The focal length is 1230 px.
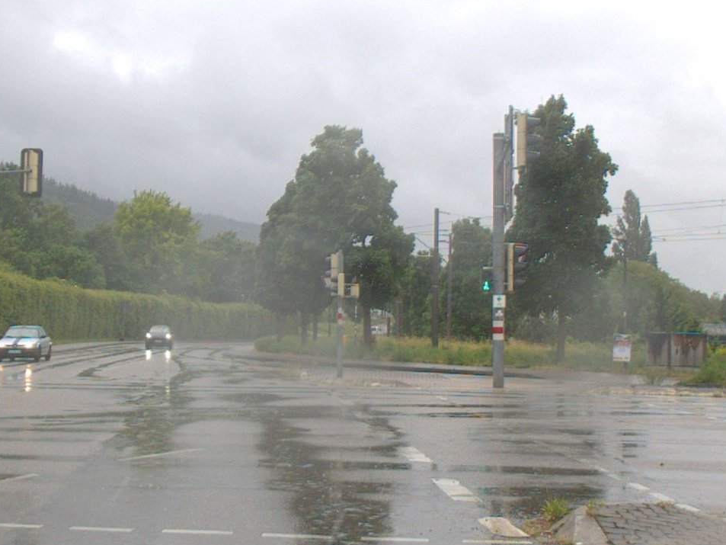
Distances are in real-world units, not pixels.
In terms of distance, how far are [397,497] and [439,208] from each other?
53.5 m

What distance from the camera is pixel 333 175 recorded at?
5209cm

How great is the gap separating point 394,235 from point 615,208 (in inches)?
405

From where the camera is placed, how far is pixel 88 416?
1834cm

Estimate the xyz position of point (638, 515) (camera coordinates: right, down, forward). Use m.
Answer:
(2.01, 1.70, 9.21)

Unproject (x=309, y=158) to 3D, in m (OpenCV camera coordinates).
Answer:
(-2.32, -4.71, 53.72)

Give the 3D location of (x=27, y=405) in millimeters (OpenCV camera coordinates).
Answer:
(-5778, 2190, 20769)

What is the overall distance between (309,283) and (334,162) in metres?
5.03

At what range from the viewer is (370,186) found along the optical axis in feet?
171

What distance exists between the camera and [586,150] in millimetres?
43941

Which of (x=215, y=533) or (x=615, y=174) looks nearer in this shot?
(x=215, y=533)

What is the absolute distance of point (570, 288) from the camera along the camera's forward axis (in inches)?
1870

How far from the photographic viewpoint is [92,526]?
29.1 ft

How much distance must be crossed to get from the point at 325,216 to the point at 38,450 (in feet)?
132

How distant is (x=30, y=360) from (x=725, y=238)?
43.6 metres

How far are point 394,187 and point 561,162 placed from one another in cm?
1111

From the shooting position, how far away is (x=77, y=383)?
29.1 metres

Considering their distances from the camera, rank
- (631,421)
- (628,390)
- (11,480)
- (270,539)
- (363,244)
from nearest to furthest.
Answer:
(270,539)
(11,480)
(631,421)
(628,390)
(363,244)

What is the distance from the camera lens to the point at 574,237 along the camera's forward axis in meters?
44.7

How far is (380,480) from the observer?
12.0 metres

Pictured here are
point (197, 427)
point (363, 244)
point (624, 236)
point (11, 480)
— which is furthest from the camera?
point (363, 244)

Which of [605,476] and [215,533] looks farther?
[605,476]

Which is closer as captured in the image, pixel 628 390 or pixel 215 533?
pixel 215 533
